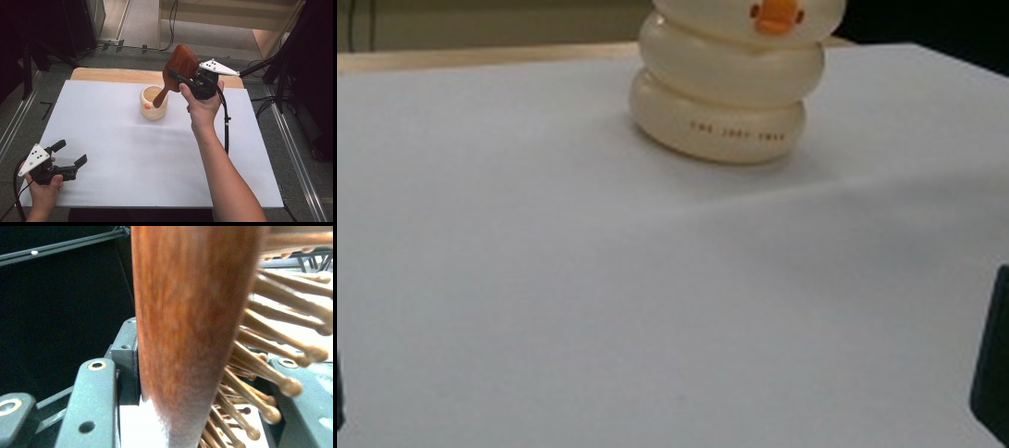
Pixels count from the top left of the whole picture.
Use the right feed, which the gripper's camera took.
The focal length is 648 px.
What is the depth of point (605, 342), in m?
0.23
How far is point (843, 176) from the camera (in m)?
0.37
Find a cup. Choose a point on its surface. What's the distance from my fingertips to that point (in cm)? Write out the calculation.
Where the fingertips would meet: pixel (644, 288), depth ≈ 11.2 cm
Cup: pixel (728, 54), depth ≈ 32.4 cm
Ahead = object depth − fingertip depth = 32.4 − 11.2 = 21.2 cm
Right of the fingertips ≈ 6.1 cm
Down from the fingertips ≈ -11.4 cm
Distance = √(ahead² + right² + down²) = √(21.2² + 6.1² + (-11.4)²) = 24.8 cm
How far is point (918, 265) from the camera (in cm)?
30.0
